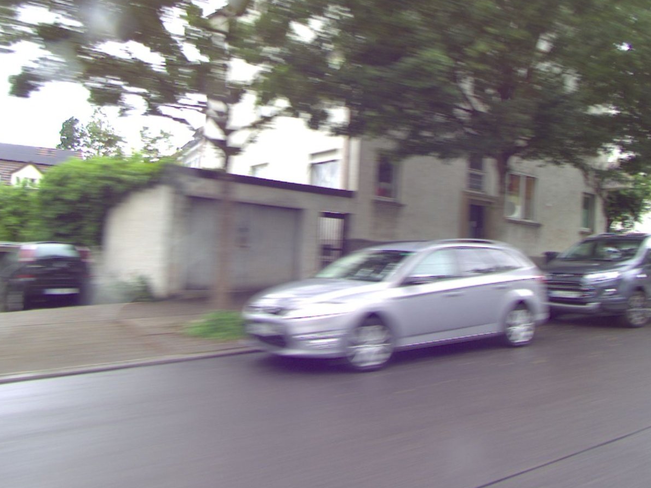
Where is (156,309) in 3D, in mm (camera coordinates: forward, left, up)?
(9758, 3133, -1168)

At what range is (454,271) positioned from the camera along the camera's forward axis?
7.44 metres

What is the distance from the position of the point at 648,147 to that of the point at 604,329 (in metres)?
8.15

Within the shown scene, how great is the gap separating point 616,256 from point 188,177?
8493 mm

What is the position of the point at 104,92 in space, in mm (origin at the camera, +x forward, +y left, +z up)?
(9502, 4080, 2697)

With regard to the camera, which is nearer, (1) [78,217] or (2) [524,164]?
(1) [78,217]

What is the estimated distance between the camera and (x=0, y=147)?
1854 inches

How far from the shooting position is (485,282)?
25.3ft

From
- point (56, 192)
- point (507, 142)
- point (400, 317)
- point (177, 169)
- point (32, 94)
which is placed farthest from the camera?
point (56, 192)

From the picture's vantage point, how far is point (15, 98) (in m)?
7.99

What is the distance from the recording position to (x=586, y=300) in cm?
1016

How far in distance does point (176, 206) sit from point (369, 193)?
564 centimetres

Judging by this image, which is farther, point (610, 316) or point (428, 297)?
point (610, 316)

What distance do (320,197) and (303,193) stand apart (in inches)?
21.6

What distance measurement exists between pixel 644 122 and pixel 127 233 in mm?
13871

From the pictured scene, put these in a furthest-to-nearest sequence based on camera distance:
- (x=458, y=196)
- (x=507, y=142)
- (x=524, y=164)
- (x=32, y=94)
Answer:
(x=524, y=164), (x=458, y=196), (x=507, y=142), (x=32, y=94)

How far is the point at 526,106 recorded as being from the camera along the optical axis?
11833 mm

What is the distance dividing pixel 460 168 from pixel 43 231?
12.4 metres

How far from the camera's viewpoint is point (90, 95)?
9.70 m

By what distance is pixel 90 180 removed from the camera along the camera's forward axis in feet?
43.9

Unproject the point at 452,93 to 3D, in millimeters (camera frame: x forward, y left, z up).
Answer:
(10371, -2352, 2719)

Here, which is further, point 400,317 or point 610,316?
point 610,316

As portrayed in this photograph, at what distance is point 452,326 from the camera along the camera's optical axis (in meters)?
7.30
